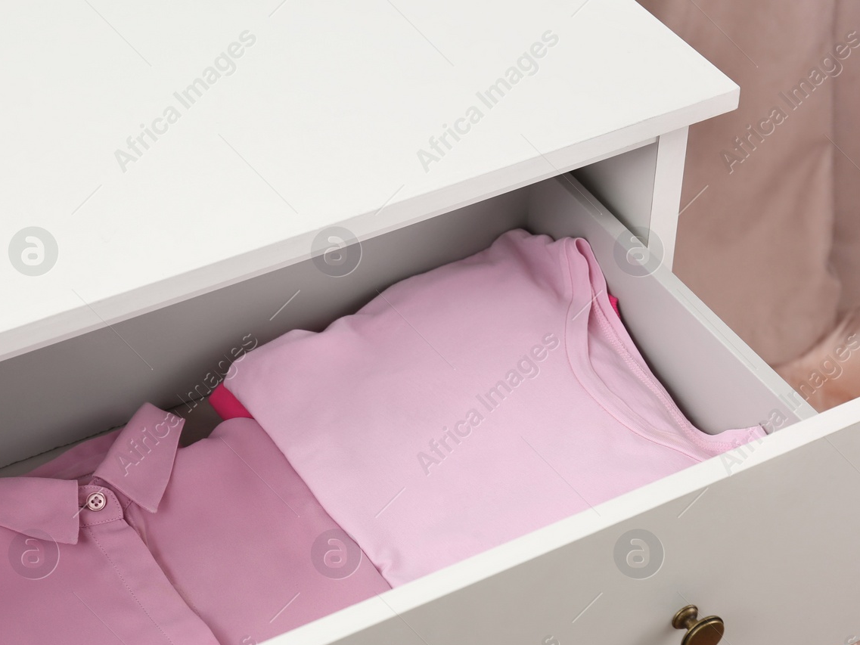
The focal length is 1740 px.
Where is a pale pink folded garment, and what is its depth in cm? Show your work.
Location: (470, 404)
Opposite edges: (263, 426), (760, 429)
Span in pixels = √((760 − 263)² + (429 − 426)²) = 497 px
Physical span ≈ 30.5 cm
Depth = focal length × physical span / span in pixels = 1740 × 30.5 / 497 = 106.8 cm
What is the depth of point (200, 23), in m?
0.990
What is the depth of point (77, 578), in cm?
101.8
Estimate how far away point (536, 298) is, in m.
1.110
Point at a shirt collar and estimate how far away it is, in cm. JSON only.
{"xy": [60, 496], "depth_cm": 103.4}
